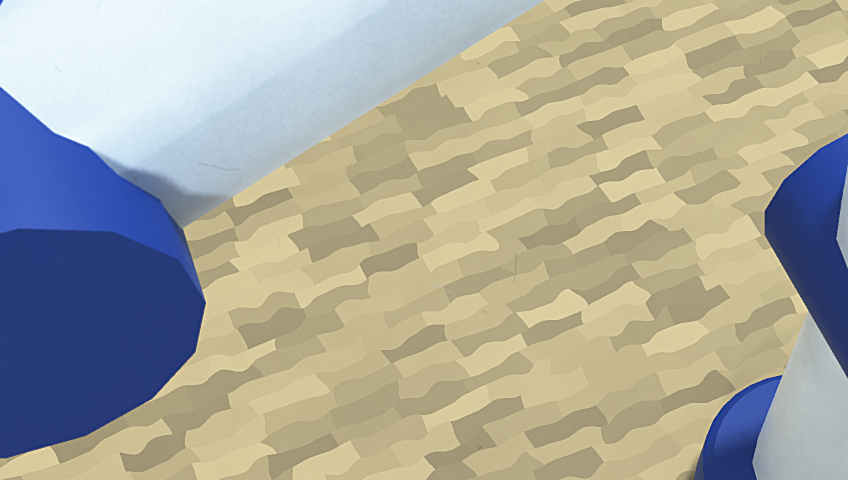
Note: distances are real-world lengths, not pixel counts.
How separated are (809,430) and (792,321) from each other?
0.158m

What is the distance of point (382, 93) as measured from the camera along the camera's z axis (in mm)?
306

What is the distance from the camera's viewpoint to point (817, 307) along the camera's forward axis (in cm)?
53.9

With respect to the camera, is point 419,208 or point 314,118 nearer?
point 314,118

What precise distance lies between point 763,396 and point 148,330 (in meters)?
0.433

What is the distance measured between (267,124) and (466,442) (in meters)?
0.431

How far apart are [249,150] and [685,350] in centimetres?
47.4

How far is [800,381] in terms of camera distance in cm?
59.0

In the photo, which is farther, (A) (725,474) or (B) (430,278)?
(B) (430,278)

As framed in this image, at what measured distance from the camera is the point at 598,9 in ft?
2.857

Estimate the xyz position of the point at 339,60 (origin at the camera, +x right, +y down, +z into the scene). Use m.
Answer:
(-0.016, -0.034, 0.292)

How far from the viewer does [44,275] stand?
11.12 inches

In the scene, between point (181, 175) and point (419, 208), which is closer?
point (181, 175)

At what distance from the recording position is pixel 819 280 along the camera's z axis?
533 mm

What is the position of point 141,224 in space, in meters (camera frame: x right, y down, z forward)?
(-0.053, -0.003, 0.289)

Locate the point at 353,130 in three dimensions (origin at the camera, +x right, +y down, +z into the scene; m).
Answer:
(-0.037, -0.058, 0.817)

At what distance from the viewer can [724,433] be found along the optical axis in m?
0.674

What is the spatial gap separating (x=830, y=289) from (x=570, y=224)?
0.865ft

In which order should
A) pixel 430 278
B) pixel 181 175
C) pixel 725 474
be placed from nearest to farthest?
pixel 181 175 < pixel 725 474 < pixel 430 278

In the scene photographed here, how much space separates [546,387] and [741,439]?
0.324ft

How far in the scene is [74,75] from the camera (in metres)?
0.288

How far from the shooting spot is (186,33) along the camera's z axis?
286 millimetres

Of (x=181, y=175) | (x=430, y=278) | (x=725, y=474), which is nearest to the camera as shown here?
(x=181, y=175)
